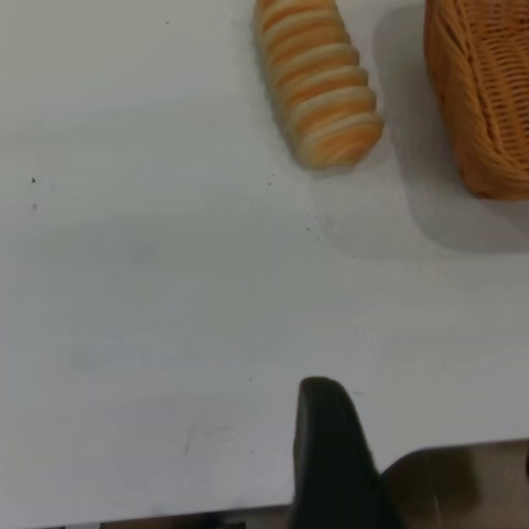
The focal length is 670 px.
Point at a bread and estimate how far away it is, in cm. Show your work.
Location: (324, 99)
Endpoints: (273, 93), (358, 64)
Apparent size = √((358 - 273)² + (93 - 64)²) = 90 px
Real size ≈ 6.0 cm
Distance = focal length · real size / apparent size = 670 · 6.0 / 90 = 44.7 cm
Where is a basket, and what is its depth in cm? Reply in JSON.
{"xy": [483, 104], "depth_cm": 39.1}
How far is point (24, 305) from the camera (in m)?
0.449
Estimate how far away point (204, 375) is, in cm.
43.2
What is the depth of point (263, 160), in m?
0.482
